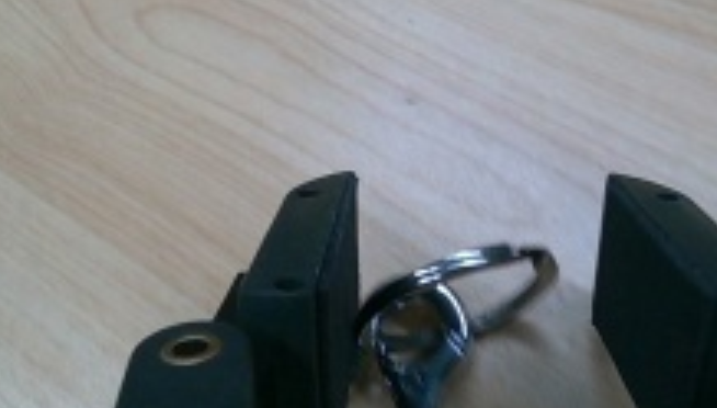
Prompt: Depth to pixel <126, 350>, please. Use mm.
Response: I'd estimate 126 millimetres.

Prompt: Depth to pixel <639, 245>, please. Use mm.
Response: I'd estimate 82 millimetres.

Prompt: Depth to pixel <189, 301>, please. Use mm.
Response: I'd estimate 128 millimetres.

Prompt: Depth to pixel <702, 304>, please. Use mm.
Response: I'd estimate 69 millimetres.

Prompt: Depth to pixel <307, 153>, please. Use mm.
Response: I'd estimate 138 millimetres.

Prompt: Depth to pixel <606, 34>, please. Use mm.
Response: I'd estimate 136 millimetres.

